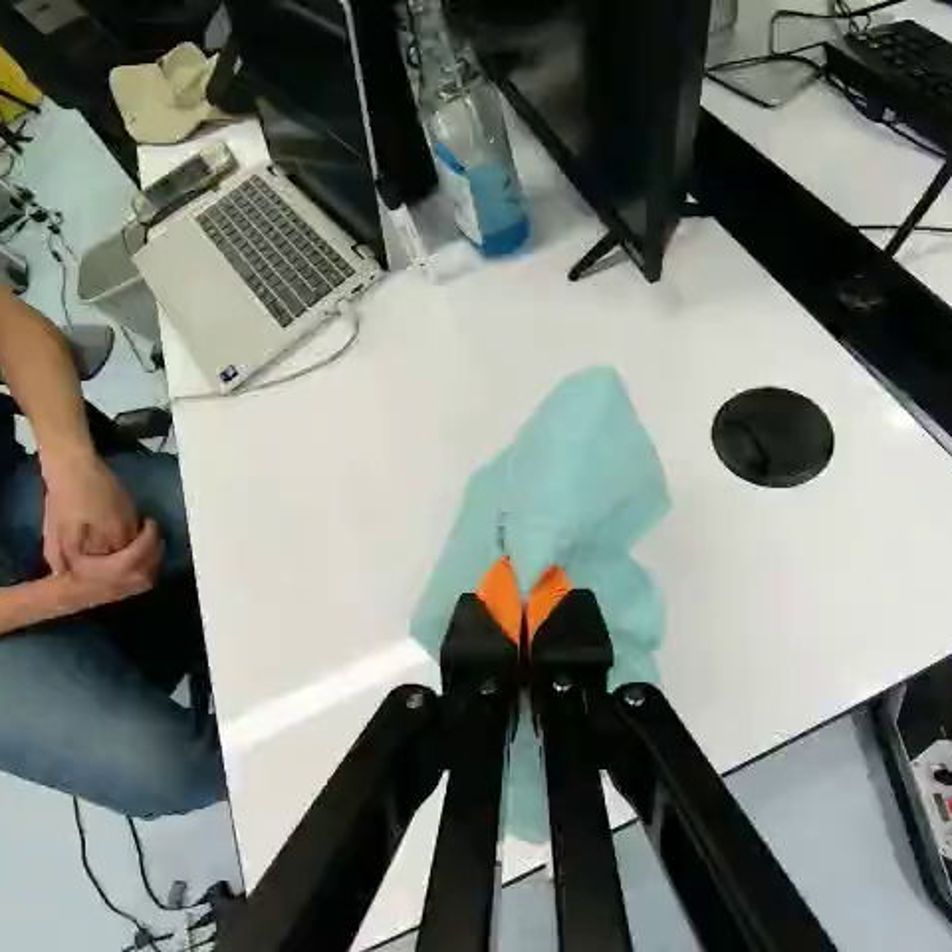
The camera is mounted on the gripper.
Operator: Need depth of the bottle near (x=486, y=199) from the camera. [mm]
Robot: 448 millimetres
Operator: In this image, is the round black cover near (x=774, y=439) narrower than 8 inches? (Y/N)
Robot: Y
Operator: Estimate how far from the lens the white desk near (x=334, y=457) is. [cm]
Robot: 45.2 centimetres
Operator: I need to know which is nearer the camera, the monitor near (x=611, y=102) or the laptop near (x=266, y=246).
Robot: the monitor
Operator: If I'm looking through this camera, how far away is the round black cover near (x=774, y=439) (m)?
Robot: 0.383 metres
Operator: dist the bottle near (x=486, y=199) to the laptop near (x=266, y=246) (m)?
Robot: 0.298 metres
